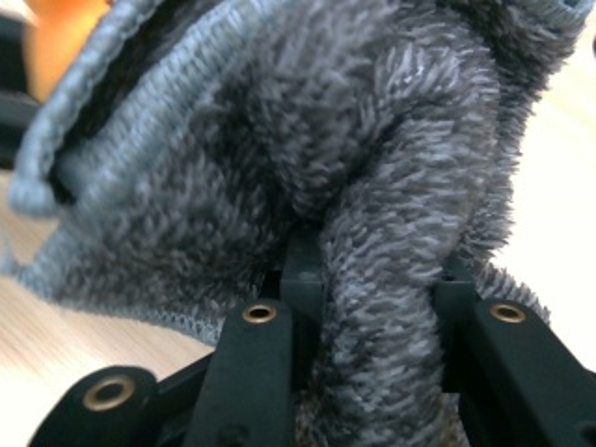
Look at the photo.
[INFO] pixel of the grey fuzzy sock: <332, 159>
